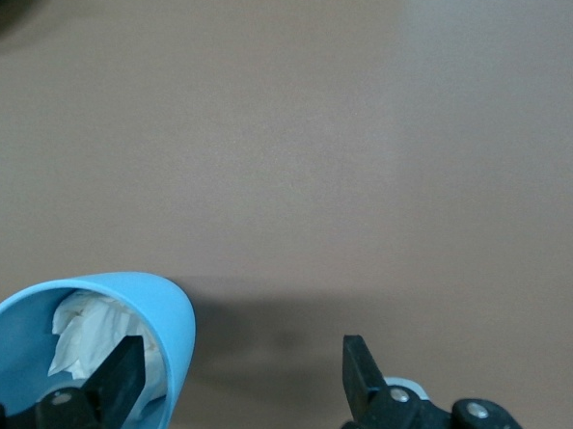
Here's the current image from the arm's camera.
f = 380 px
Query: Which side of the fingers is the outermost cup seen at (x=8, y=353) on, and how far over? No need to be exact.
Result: 0.10 meters left, more or less.
